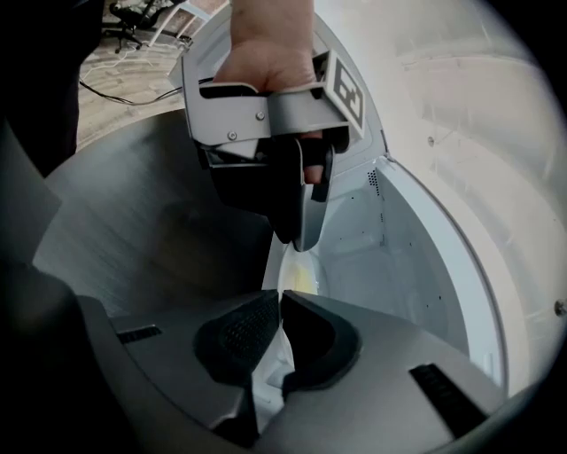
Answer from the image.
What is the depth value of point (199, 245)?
Somewhere near 15.1 centimeters.
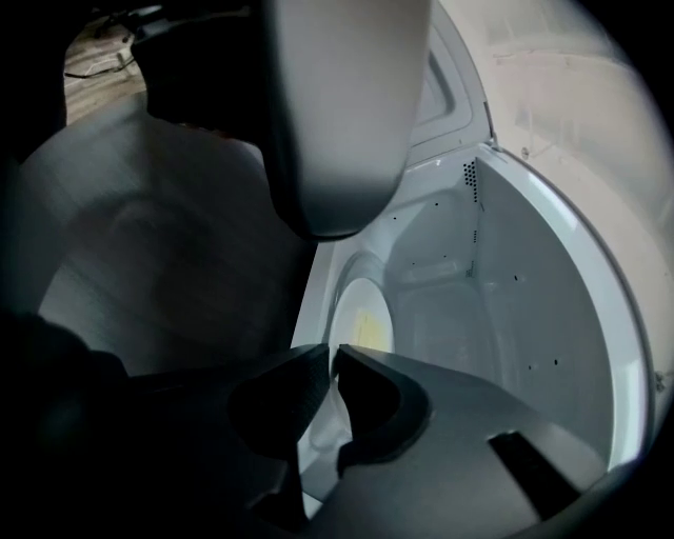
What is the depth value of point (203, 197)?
Somewhere near 12.1 centimeters.
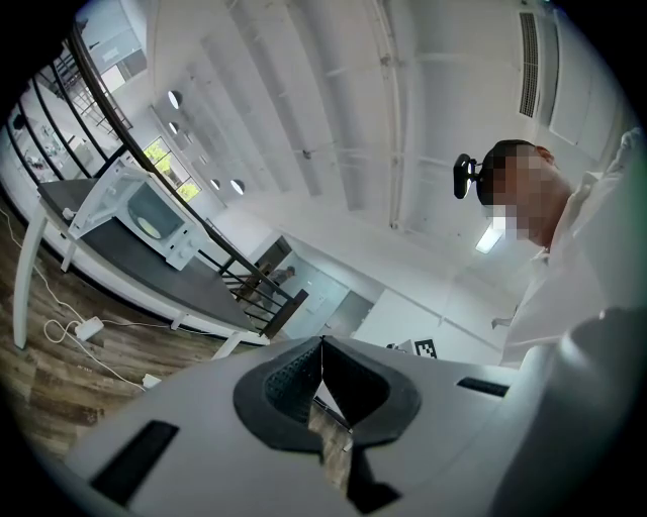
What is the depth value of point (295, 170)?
Somewhere near 389.1 centimeters.
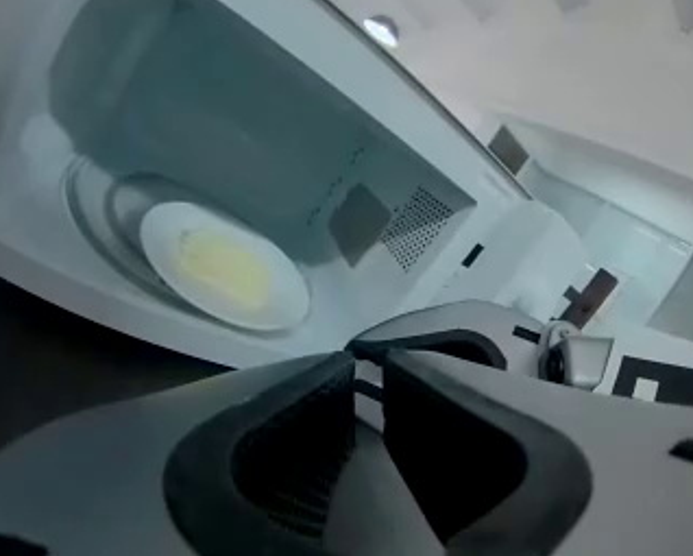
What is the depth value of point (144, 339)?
Somewhere near 21.4 centimeters.
